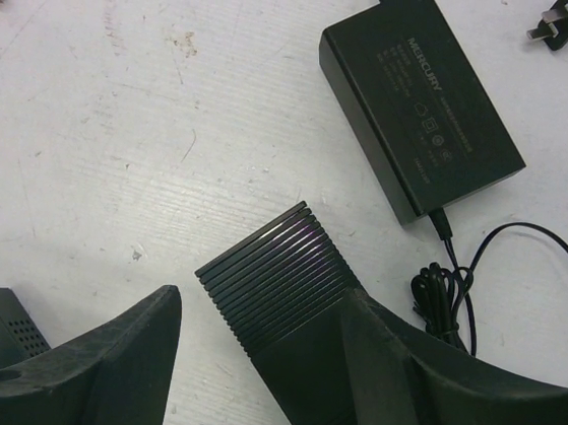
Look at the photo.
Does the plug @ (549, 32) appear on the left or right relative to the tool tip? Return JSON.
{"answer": "right"}

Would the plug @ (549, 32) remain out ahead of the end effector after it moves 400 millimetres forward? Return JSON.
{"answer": false}

